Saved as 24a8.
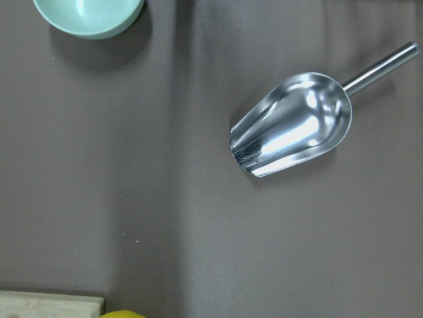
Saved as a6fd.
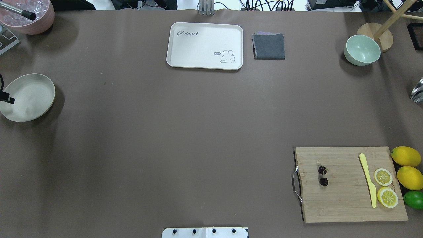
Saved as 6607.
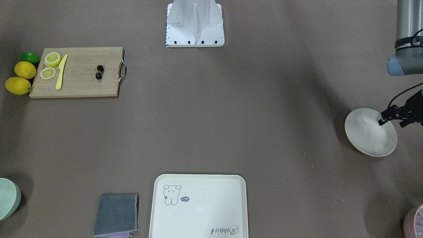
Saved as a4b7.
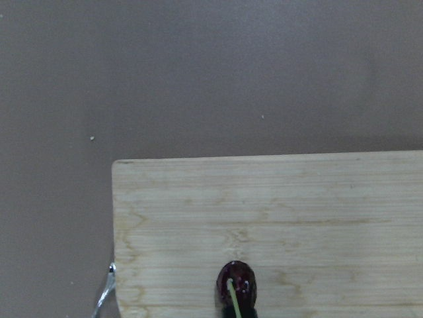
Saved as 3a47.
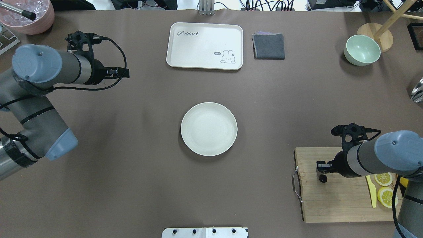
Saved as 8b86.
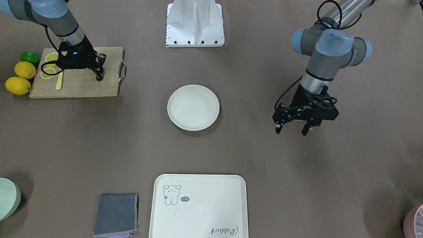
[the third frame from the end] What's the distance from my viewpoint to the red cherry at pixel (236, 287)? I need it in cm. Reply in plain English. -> Its depth is about 15.8 cm.
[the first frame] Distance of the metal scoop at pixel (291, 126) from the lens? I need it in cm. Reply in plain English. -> Estimated at 36.8 cm.
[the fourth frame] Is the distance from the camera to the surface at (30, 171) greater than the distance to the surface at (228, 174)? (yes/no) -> yes
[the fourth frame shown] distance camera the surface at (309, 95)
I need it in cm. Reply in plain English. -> 19.2 cm, roughly.
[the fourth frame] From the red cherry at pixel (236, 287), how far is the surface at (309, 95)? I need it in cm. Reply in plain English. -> Roughly 12.1 cm.
